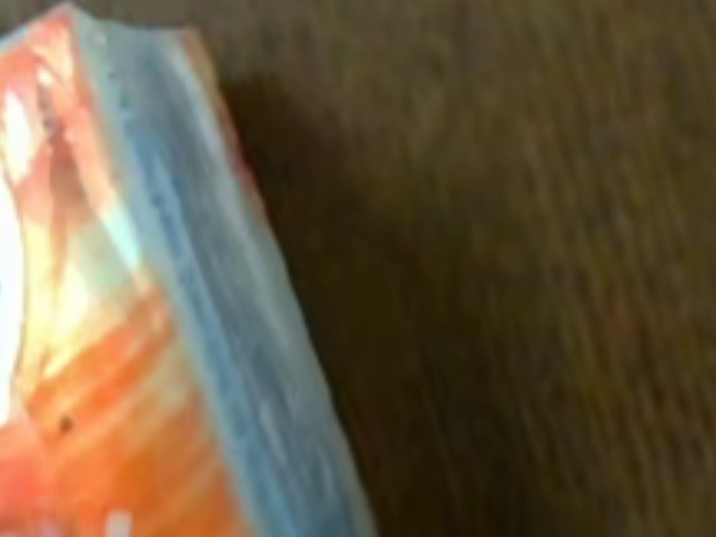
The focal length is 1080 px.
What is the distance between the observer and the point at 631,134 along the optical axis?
9.9cm

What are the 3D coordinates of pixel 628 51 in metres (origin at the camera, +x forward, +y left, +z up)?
(0.098, -0.023, 0.019)

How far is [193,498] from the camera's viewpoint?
7.4 cm

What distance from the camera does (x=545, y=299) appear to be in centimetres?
10.1

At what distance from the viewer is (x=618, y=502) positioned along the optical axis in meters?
0.10

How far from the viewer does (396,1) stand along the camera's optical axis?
0.10 metres

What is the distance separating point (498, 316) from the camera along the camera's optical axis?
0.10 meters

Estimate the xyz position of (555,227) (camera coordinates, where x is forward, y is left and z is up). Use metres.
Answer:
(0.100, -0.017, 0.004)

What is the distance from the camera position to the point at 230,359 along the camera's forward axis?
3.12 inches

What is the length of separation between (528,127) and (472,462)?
0.103 feet

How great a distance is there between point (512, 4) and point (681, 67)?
15 millimetres

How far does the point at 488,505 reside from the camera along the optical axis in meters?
0.10

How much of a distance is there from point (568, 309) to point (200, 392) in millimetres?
40

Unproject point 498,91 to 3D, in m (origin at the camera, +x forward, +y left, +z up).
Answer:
(0.100, -0.012, 0.016)

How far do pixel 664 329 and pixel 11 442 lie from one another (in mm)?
58

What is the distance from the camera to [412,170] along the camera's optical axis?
10.1 centimetres
